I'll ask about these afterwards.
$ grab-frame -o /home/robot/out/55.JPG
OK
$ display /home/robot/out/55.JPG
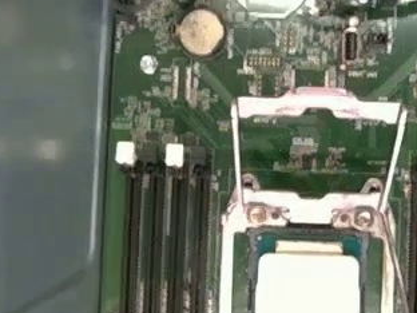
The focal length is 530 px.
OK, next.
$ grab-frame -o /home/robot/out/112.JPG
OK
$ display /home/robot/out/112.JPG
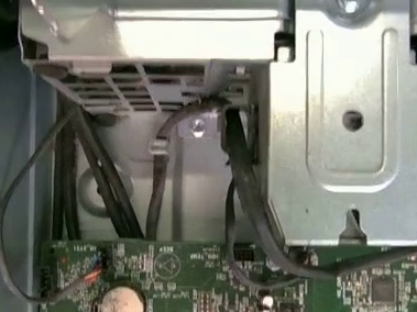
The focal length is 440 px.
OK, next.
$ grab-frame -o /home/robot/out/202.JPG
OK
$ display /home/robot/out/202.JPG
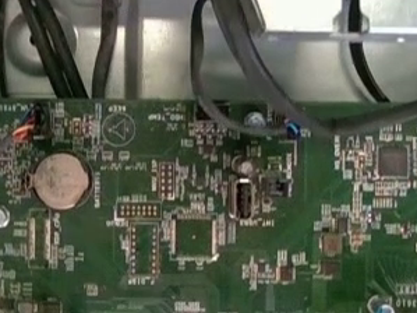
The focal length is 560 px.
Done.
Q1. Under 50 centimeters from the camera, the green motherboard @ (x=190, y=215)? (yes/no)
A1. yes

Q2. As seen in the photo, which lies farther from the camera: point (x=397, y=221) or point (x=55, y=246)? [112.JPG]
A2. point (x=55, y=246)

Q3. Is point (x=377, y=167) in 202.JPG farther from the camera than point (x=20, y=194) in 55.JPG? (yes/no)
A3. yes

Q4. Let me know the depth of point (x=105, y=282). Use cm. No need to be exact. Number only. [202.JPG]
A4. 20

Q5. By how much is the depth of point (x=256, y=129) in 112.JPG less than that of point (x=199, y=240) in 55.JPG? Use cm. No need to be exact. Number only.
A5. 9

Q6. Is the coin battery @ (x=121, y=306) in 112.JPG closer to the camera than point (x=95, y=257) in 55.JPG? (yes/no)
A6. yes

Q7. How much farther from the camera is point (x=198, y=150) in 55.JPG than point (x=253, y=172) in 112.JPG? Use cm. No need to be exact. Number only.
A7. 8

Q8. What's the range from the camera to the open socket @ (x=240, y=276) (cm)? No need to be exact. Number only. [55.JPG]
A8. 23

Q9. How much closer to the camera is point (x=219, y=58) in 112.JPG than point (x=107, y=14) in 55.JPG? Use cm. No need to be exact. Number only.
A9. 11

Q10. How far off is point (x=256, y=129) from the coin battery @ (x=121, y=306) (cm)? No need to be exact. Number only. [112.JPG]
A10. 11

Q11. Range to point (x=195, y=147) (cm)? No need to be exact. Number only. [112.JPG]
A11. 22

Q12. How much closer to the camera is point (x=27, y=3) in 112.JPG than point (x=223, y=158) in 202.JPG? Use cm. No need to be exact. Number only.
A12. 8

